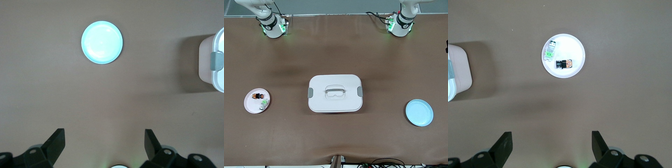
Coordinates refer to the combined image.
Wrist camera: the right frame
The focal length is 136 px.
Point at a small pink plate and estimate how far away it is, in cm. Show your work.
Pixel: (570, 43)
Endpoints: (563, 33), (563, 78)
Size in the image = 78 - 33 = 45 px
Physical size ≈ 18.7 cm
Distance from the camera = focal length * physical size / size in the image = 136 * 18.7 / 45 = 56.5 cm
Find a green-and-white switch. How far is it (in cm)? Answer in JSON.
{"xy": [550, 53], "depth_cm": 56.0}
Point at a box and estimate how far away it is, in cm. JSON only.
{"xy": [456, 70], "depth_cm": 50.8}
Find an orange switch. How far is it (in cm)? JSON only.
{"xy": [564, 63], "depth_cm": 57.4}
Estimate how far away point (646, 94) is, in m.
0.608
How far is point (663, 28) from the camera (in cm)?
55.7
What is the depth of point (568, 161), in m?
0.677
